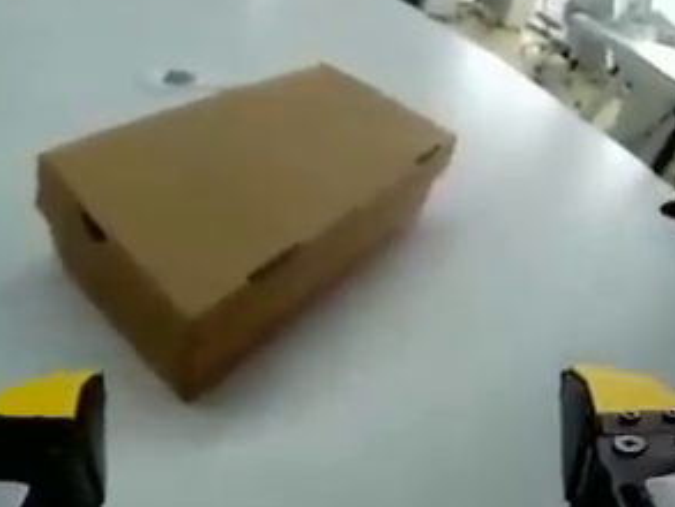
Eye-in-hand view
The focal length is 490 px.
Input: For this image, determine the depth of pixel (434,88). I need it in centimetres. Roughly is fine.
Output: 72 cm
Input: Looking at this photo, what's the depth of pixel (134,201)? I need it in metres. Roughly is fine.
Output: 0.26 m
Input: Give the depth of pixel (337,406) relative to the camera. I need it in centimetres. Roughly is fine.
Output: 30 cm
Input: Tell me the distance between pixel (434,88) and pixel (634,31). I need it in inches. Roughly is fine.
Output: 149 in
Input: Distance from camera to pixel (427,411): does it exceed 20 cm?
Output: yes
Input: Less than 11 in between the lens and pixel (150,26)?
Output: no
